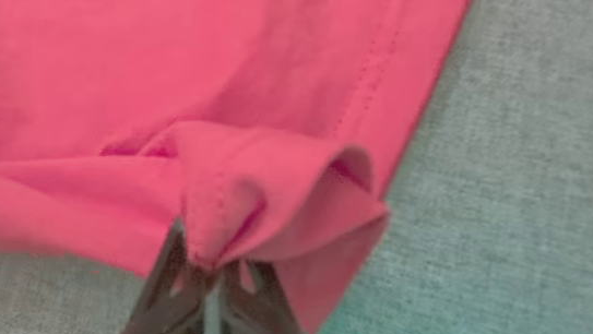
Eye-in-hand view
How far into the scene is the surface at x=166, y=296, counting from the camera?
a) 8cm
b) 31cm
c) 62cm
d) 16cm

a

In this picture, how far from the camera is the surface at x=68, y=85?
a) 25cm
b) 14cm

b

The surface at x=346, y=333 — depth?
a) 7cm
b) 12cm

b

How far off is the surface at x=532, y=59 from whoever took this picture?
a) 13cm
b) 7cm
c) 24cm
d) 44cm

a

Between the surface at x=179, y=299 and the surface at x=335, y=18, which is at greater depth?
a) the surface at x=179, y=299
b) the surface at x=335, y=18

b

What's the depth to the surface at x=520, y=311?
a) 12cm
b) 5cm
c) 8cm

a

